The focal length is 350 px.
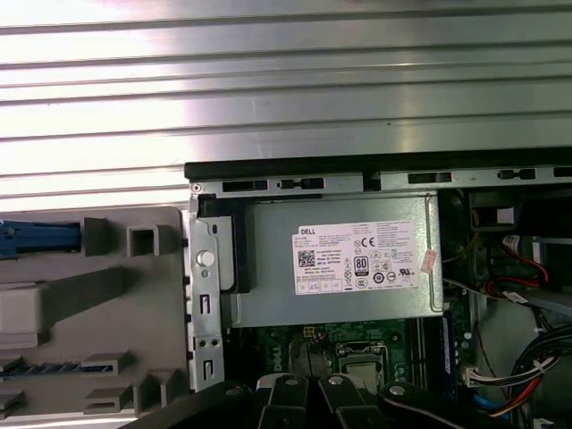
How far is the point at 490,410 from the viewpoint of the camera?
0.328 metres

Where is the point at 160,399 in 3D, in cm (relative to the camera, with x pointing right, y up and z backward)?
(-12.6, -18.1, -34.9)

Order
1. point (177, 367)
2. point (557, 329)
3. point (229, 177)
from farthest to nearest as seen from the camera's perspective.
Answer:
point (177, 367) > point (557, 329) > point (229, 177)

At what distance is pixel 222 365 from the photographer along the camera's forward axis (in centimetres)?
20.4

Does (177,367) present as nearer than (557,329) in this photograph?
No

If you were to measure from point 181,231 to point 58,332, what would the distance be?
16.4 cm

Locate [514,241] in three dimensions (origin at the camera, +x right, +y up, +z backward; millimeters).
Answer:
(199, -20, -306)

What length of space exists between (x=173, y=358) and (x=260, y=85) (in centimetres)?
30.3

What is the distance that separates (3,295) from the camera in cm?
22.7

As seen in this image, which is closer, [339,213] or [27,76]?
[339,213]

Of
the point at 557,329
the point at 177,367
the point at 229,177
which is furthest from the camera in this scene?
the point at 177,367

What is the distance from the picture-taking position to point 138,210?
1.215 feet

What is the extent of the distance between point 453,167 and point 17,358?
43.7cm

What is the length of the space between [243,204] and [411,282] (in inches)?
4.53

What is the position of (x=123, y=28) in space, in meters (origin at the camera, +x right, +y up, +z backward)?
(-0.176, 0.206, -0.379)

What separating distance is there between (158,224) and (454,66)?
35.6cm

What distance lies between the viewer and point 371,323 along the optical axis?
0.360m

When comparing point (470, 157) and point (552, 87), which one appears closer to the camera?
point (470, 157)

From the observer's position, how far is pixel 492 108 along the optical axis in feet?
1.265

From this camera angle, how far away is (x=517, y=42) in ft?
1.273

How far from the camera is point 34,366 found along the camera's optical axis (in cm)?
35.2

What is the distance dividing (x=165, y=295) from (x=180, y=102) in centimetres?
20.6

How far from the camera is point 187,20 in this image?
1.247 ft
